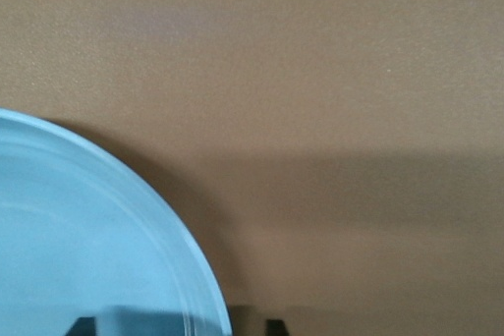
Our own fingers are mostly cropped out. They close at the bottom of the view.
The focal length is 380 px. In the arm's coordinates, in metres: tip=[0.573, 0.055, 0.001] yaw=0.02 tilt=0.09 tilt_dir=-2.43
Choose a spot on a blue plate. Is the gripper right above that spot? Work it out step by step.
Blue plate: pixel (26, 232)
Going straight down, the gripper lands at: (183, 335)
Offset right in the picture: about -0.066 m
Offset up in the picture: about 0.045 m
Picture right, in the arm's axes = (cos(yaw), sin(yaw)) = (cos(0.02), sin(0.02)) = (1.000, 0.020)
Picture up, in the arm's axes = (-sin(yaw), cos(yaw)) = (-0.020, 1.000)
Move = offset right * picture right + offset up * picture up = -0.066 * (1.000, 0.020) + 0.045 * (-0.020, 1.000) = (-0.067, 0.044) m
New position = tip + move = (0.573, 0.055) + (-0.067, 0.044) = (0.506, 0.099) m
Length of the move = sqrt((-0.067)^2 + 0.044^2) = 0.080 m
Lined up (within 0.02 m)? 0.080 >= 0.02, so no
